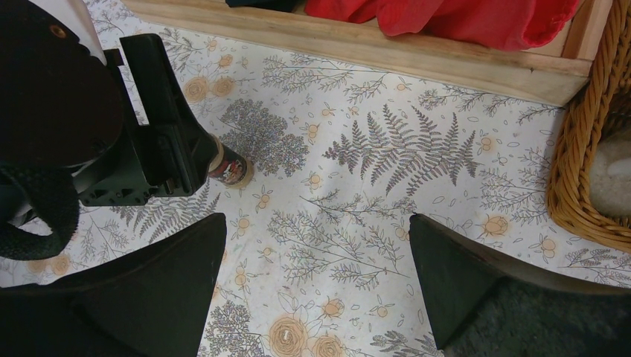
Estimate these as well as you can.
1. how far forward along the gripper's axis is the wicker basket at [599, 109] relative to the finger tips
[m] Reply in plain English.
The forward offset of the wicker basket at [599, 109] from the gripper's fingertips along the approach axis is 0.12 m.
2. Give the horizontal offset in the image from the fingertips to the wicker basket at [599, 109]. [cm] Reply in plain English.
The arm's lateral step to align the jaws with the wicker basket at [599, 109] is 22 cm right.
